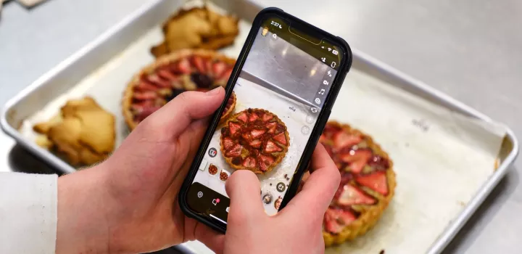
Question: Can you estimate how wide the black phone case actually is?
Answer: 70 millimeters.

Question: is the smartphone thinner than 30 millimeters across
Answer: No.

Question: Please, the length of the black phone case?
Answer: 149 millimeters.

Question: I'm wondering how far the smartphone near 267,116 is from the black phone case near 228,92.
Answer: 30 millimeters.

